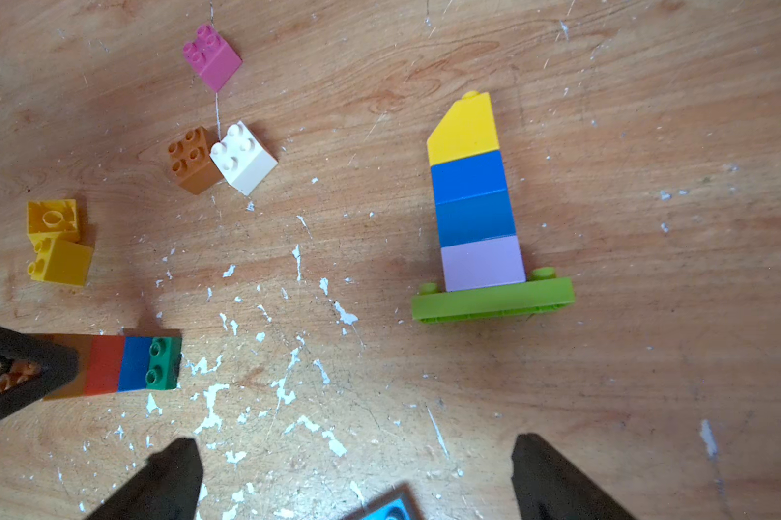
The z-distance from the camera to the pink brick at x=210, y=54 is 0.253 m.
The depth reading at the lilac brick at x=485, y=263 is 0.143 m.
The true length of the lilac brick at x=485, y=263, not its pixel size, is 0.032 m.
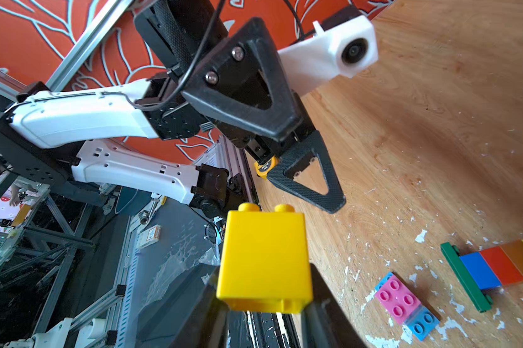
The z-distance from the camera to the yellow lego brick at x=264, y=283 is 0.074 m.
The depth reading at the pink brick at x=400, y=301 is 0.228 m.
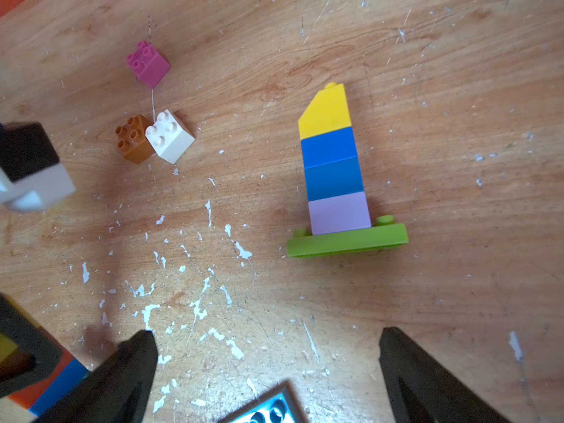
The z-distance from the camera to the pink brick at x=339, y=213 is 0.135 m.
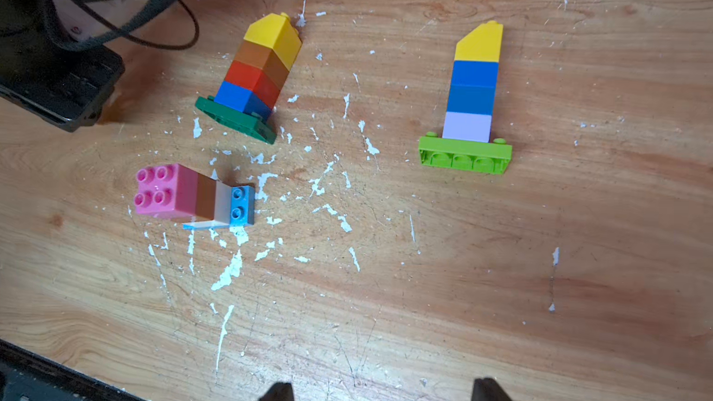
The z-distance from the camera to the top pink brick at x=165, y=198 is 0.211 m.
